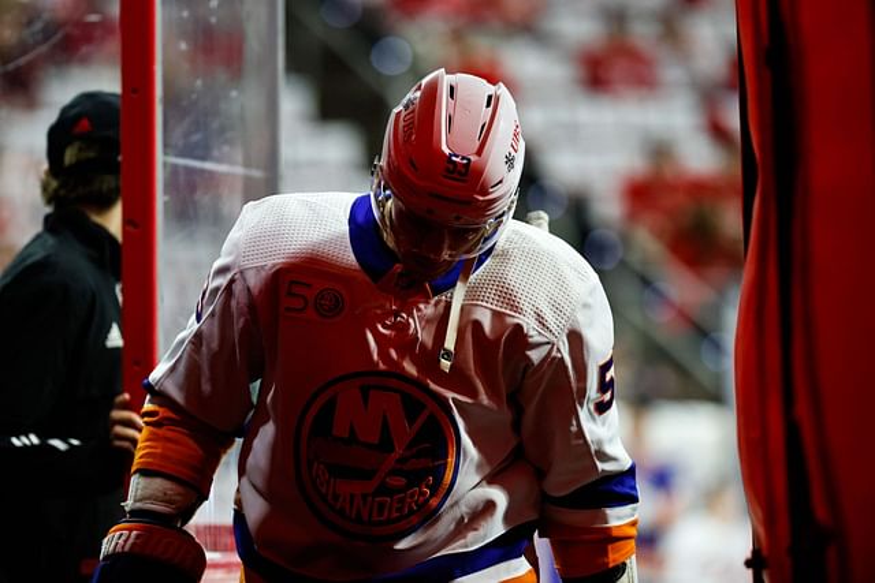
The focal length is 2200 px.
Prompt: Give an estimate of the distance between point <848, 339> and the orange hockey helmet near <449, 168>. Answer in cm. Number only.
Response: 72

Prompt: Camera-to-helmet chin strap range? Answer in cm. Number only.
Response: 333

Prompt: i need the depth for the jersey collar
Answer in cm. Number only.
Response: 338

